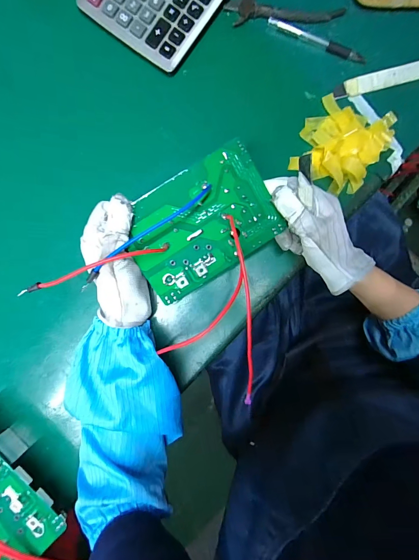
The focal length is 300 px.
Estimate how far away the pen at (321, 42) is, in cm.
37.8
